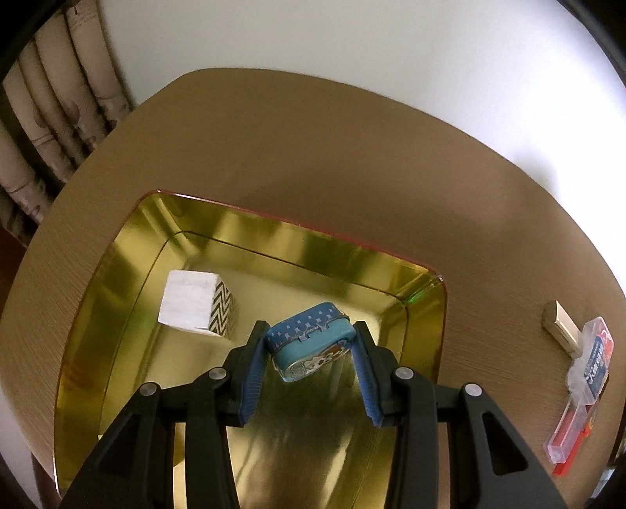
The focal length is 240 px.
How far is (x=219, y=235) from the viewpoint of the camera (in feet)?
0.472

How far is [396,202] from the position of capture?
185mm

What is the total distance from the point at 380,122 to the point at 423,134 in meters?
0.053

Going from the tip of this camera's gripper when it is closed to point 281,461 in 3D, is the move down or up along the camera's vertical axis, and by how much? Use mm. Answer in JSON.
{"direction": "down", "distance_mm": 81}

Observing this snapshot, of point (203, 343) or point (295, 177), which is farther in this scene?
point (295, 177)

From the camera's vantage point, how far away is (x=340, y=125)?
0.729ft

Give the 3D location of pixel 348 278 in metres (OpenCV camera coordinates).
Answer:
(0.022, 0.007, 0.145)

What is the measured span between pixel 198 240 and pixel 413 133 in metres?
0.248

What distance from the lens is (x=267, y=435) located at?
11.5 centimetres

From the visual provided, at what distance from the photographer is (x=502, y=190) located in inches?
8.23

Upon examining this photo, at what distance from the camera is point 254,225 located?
12.4 cm

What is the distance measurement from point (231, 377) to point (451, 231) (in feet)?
0.627

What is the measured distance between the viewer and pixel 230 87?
25.5 centimetres

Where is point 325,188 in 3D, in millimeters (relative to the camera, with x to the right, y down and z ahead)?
(11, -61, 186)

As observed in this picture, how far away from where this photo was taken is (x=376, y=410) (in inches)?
2.65

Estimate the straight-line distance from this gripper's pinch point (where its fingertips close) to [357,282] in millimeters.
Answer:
40

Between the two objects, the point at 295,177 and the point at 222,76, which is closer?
the point at 295,177

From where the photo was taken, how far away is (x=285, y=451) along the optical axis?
112mm

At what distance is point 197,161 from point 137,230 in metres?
0.106

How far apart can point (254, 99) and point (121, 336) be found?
28.2 cm

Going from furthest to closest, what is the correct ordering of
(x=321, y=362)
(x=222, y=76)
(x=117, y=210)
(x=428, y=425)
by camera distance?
(x=222, y=76), (x=117, y=210), (x=321, y=362), (x=428, y=425)

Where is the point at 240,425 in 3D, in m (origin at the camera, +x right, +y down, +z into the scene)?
(-0.023, 0.052, 0.064)

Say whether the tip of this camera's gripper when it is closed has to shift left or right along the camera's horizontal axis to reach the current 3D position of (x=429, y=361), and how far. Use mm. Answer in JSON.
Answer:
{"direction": "right", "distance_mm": 54}

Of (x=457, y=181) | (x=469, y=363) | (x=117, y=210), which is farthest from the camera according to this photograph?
(x=457, y=181)

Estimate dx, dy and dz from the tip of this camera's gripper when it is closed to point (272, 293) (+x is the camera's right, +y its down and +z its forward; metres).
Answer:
(-0.024, -0.018, 0.017)

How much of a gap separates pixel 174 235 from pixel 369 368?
149 mm

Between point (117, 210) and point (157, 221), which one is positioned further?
point (117, 210)
